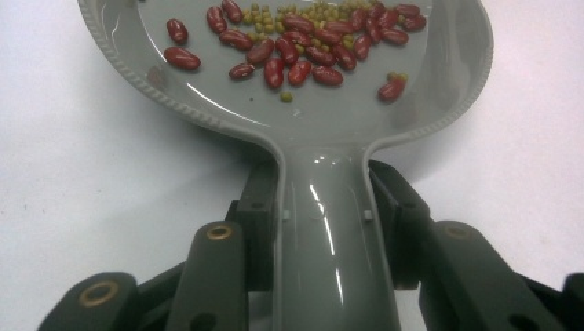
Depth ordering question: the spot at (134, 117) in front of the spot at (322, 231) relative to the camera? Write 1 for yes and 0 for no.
0
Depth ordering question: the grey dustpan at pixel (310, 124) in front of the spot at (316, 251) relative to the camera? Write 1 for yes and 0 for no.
0
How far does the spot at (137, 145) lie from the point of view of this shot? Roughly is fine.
Maybe 13 cm.
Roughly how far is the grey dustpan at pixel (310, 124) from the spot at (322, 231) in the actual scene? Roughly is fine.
My estimate is 5 cm.
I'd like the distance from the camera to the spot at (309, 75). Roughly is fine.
The depth is 13 cm.
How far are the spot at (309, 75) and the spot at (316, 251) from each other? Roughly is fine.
~8 cm
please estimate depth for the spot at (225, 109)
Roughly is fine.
Around 11 cm.
